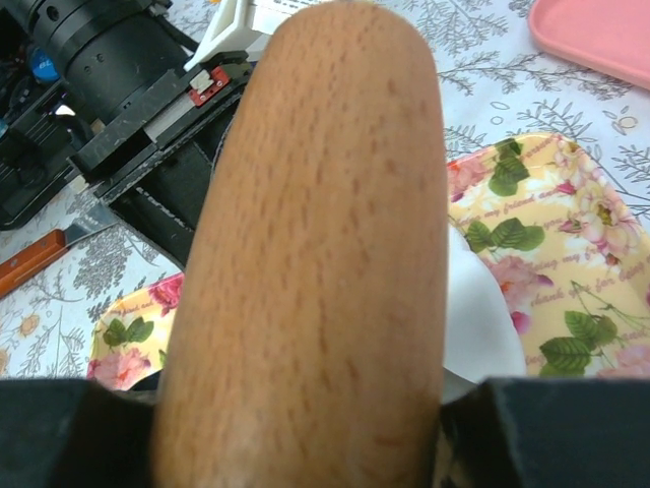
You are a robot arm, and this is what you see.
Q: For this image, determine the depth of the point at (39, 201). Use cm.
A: 41.1 cm
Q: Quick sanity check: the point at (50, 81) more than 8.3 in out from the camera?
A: yes
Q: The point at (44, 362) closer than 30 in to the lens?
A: yes
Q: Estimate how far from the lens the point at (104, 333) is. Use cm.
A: 27.8 cm
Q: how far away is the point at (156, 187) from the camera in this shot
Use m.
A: 0.228 m
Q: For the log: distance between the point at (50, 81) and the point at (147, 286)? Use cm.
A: 29.1 cm
